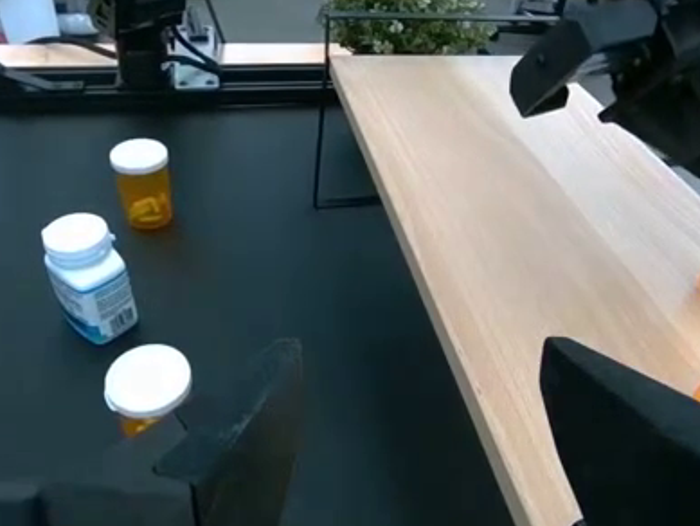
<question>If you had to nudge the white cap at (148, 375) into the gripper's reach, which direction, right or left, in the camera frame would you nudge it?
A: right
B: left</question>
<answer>A</answer>
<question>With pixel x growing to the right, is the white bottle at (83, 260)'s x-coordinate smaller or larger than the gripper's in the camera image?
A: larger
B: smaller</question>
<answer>B</answer>
